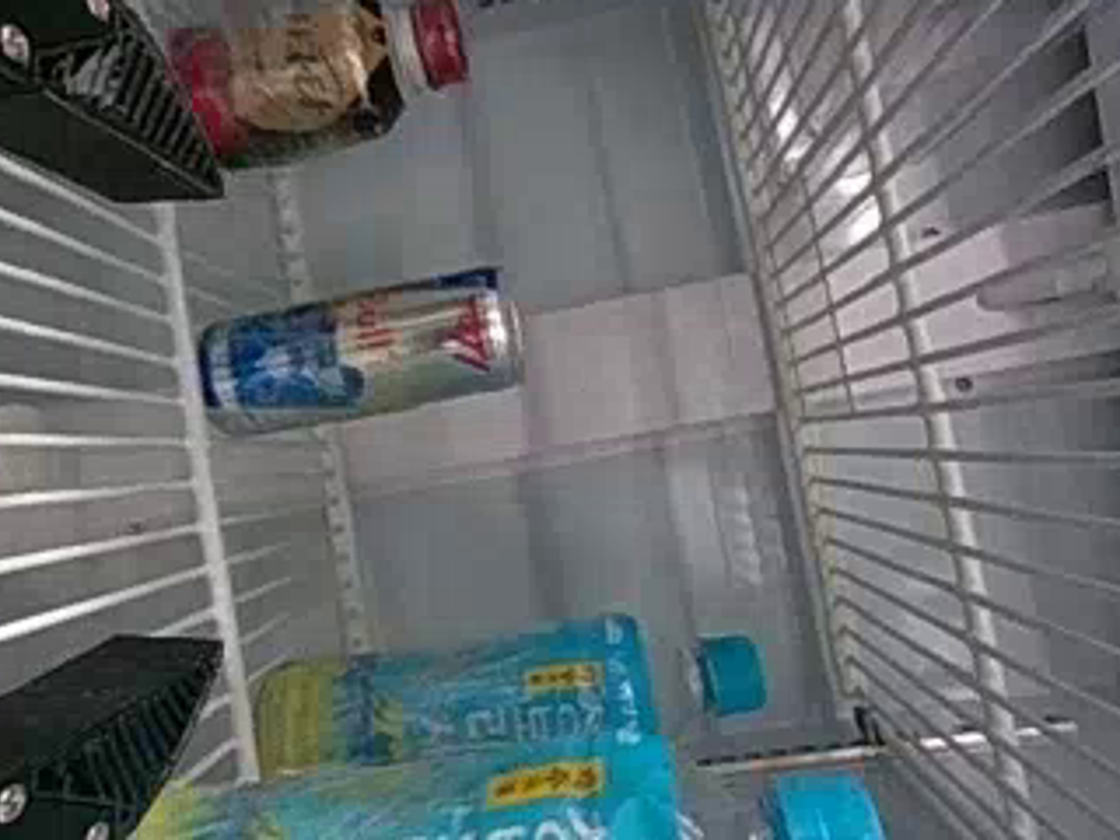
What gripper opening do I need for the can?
0.049 m

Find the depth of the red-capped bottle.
0.325 m

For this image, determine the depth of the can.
0.303 m

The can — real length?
0.132 m

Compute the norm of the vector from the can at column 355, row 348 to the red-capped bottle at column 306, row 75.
0.124 m

